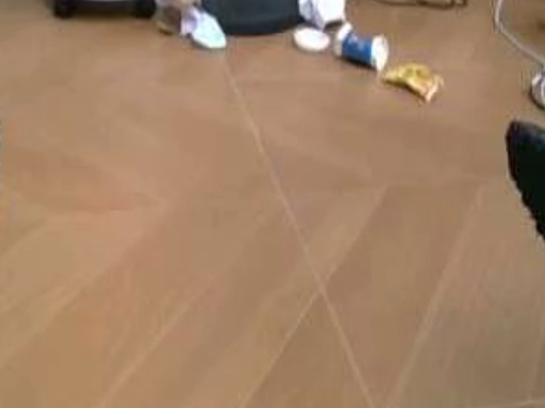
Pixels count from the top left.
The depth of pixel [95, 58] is 142.3 cm.
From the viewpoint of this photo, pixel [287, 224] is 103.5 cm away.
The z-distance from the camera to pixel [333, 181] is 114.2 cm.
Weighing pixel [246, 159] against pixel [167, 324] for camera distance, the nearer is pixel [167, 324].
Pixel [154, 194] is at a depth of 105.1 cm.
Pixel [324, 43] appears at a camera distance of 155.3 cm.
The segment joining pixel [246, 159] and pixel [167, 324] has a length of 38.5 cm.
